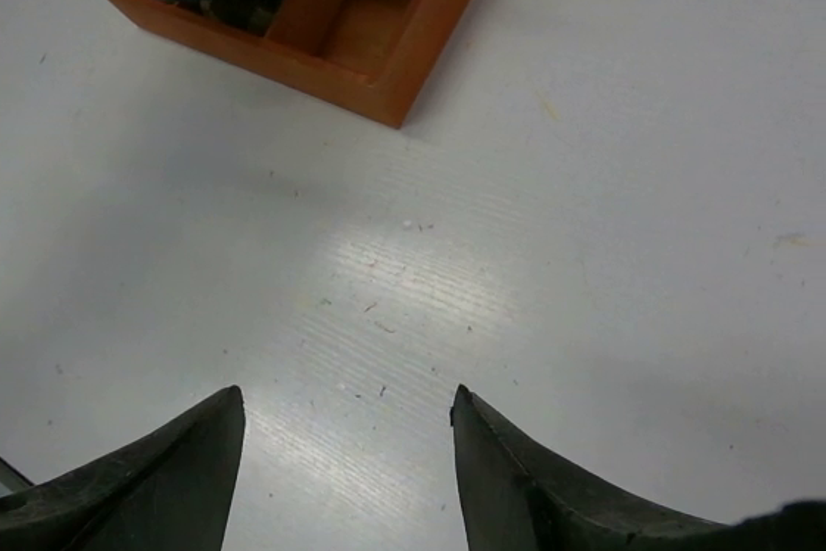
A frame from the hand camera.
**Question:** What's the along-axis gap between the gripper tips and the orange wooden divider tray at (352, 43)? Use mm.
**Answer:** 318 millimetres

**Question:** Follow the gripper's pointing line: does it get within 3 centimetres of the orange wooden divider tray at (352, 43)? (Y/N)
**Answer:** N

